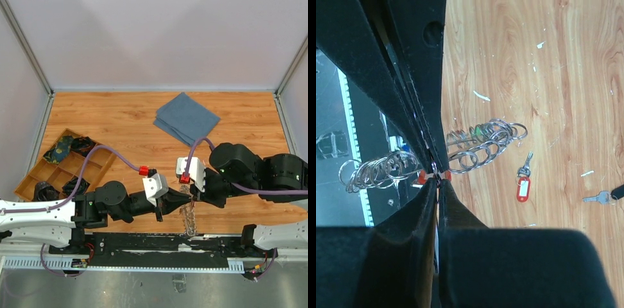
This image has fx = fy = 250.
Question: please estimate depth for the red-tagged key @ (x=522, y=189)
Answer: Approximately 47.7 cm.

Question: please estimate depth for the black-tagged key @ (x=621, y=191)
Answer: Approximately 50.2 cm.

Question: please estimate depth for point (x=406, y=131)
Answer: Approximately 11.3 cm.

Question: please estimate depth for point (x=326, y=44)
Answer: Approximately 7.2 cm.

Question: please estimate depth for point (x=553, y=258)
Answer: Approximately 3.2 cm.

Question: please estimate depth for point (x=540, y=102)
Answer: Approximately 46.4 cm.

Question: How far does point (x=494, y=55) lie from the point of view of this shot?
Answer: Approximately 44.3 cm.

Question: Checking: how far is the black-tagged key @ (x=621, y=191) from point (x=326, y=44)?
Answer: Approximately 55.5 cm.

